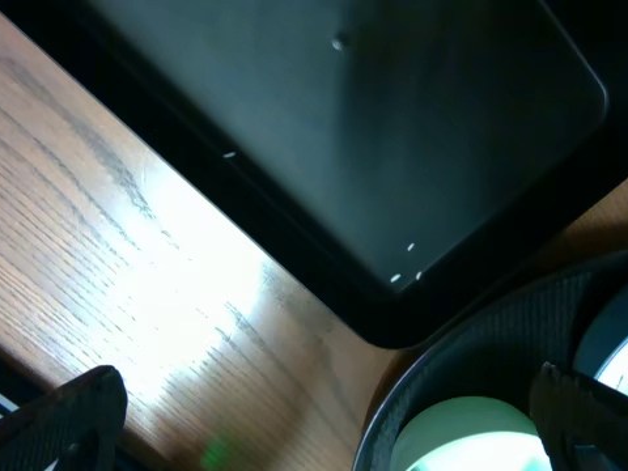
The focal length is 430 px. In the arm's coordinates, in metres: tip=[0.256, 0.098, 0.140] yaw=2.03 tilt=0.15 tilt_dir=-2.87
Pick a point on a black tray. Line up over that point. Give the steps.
Black tray: pixel (387, 126)
Going straight down, the gripper lands at: (320, 213)
Error right in the image ≈ 0.036 m
Error up in the image ≈ 0.049 m
Image right, in the arm's axes = (cos(yaw), sin(yaw)) = (cos(2.03), sin(2.03)) = (-0.443, 0.896)
Image up, in the arm's axes = (-sin(yaw), cos(yaw)) = (-0.896, -0.443)
Move = error right × image right + error up × image up = 0.036 × (-0.443, 0.896) + 0.049 × (-0.896, -0.443) = (-0.060, 0.011) m
Target = tip + move = (0.256, 0.098) + (-0.060, 0.011) = (0.196, 0.109) m
Distance to move = √((-0.060)² + 0.011²) = 0.061 m
Lined up already (within 0.02 m)? 0.061 ≥ 0.02, so no
